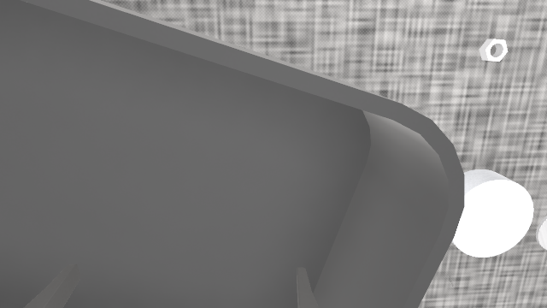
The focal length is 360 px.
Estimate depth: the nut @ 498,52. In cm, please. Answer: Approximately 16.8 centimeters
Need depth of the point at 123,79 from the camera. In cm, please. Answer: Approximately 15.9 centimeters
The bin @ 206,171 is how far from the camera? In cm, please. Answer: Approximately 17.4 centimeters
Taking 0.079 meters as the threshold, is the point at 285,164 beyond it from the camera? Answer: Yes
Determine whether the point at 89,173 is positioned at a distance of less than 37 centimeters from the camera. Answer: Yes
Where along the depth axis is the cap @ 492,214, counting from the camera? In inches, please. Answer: Approximately 7.0 inches
